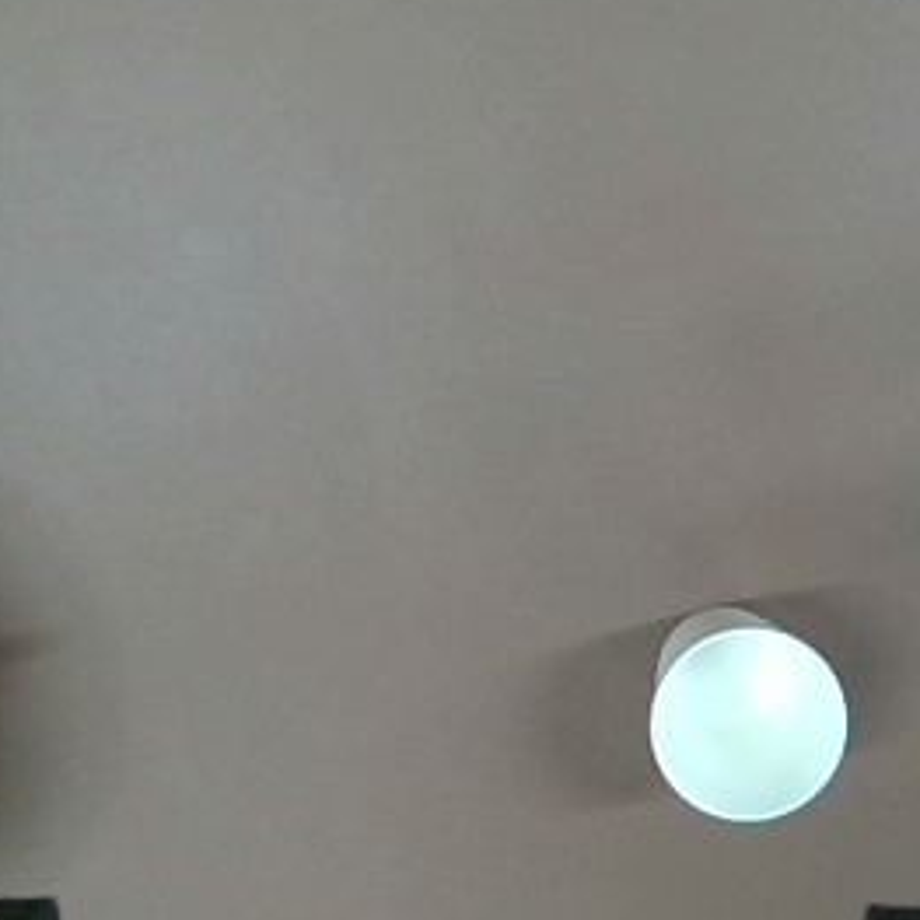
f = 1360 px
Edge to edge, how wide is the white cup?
7.5 centimetres

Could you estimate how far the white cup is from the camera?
52.5 centimetres

